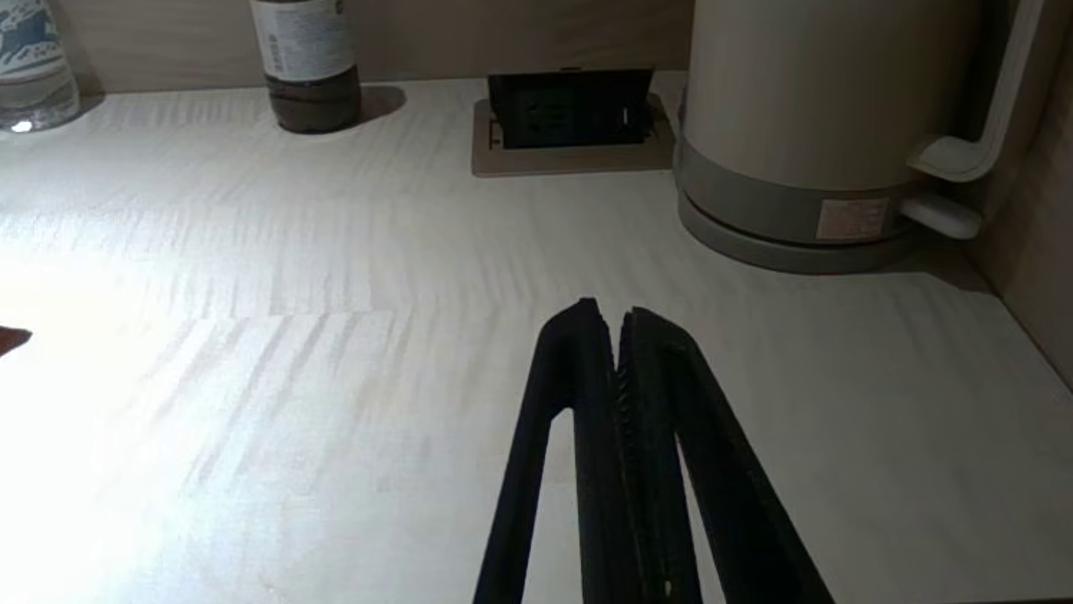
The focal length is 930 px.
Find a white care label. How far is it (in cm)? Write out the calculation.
Location: (306, 46)
Edges: (258, 44), (348, 27)
Apparent span = sqrt((348 - 258)^2 + (44 - 27)^2) = 92 px
True span: about 6.1 cm
Depth = focal length * true span / apparent span = 930 * 6.1 / 92 = 61.7 cm
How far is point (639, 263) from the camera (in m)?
0.508
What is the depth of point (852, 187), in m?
0.462
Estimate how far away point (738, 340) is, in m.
0.451
